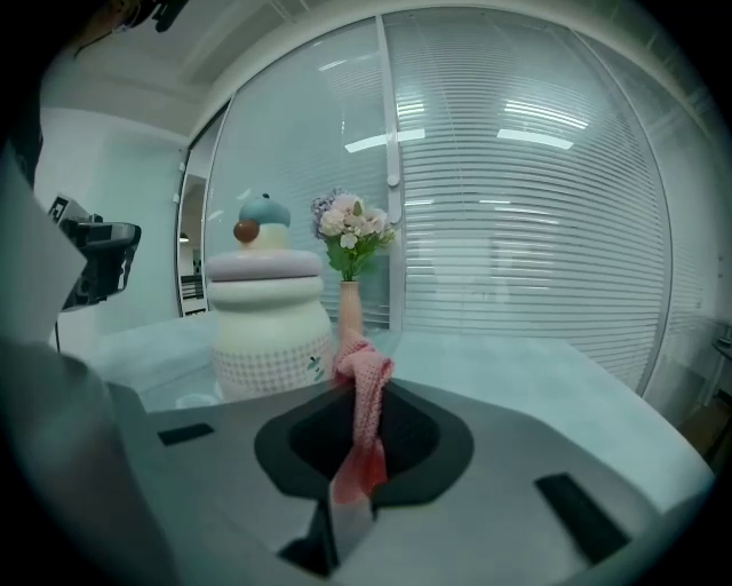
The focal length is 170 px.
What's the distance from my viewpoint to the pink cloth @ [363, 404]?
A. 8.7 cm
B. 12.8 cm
A
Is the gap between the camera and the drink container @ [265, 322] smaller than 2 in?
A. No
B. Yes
A
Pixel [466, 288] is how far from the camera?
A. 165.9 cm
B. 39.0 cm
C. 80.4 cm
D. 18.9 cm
B
